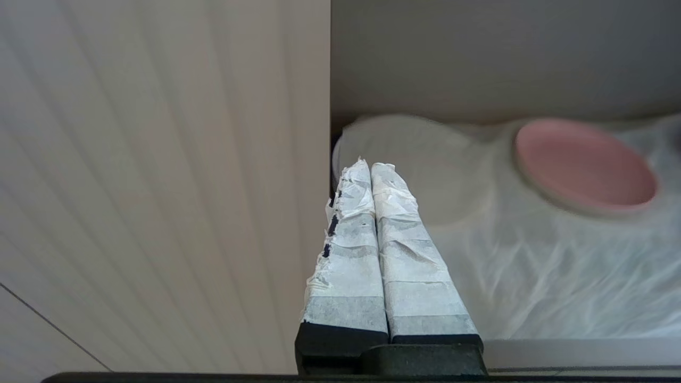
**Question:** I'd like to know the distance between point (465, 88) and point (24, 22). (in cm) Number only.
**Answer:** 60.2

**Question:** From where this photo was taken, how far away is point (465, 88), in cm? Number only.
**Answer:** 63.0

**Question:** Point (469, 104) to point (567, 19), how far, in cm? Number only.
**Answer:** 19.3

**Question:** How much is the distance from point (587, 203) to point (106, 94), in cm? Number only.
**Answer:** 53.8

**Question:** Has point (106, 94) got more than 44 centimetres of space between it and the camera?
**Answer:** no

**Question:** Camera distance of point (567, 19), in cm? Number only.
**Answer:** 54.5

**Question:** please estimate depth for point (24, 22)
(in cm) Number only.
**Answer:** 20.6

